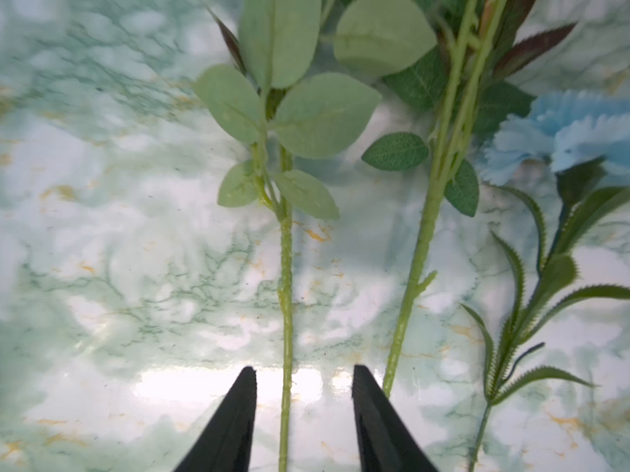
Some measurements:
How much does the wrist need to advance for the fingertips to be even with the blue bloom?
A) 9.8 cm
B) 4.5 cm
B

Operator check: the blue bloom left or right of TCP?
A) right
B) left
A

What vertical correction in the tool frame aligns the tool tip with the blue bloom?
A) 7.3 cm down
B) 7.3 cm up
B

